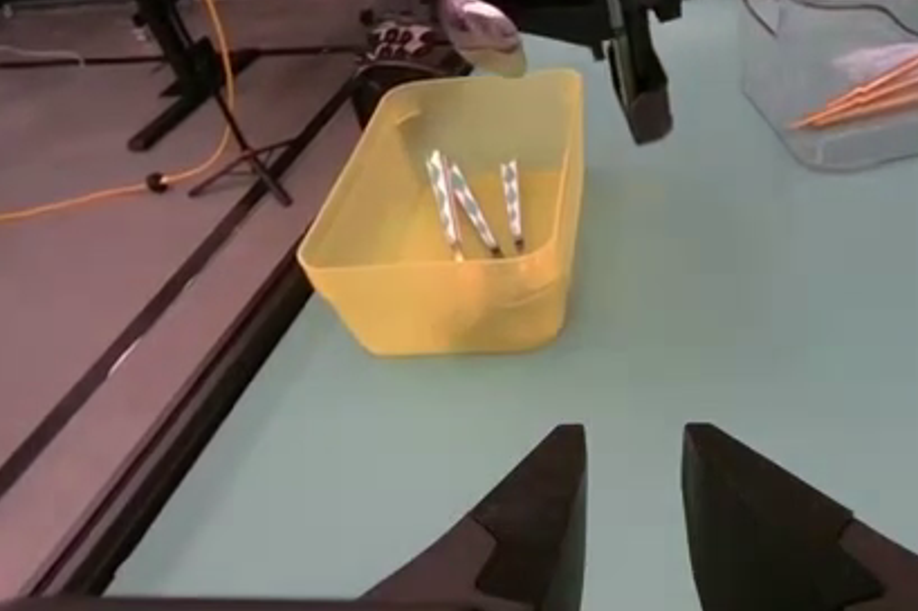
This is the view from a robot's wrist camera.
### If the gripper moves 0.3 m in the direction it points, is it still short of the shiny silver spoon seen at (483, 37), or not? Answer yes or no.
no

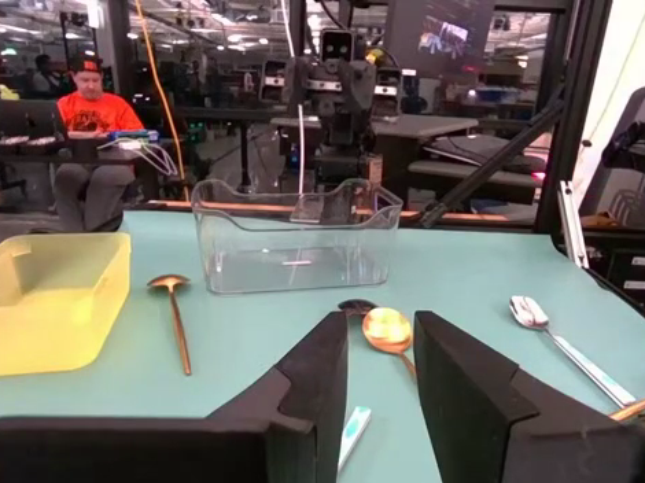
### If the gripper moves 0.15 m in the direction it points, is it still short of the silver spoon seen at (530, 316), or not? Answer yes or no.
yes

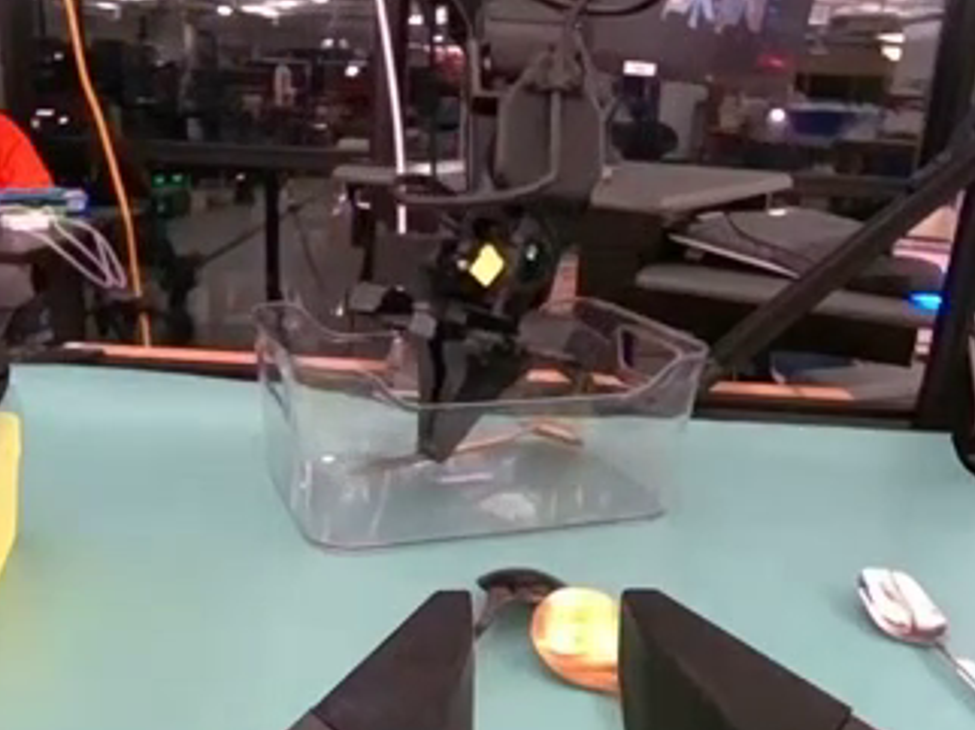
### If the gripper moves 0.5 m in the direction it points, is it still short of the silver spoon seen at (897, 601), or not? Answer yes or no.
no

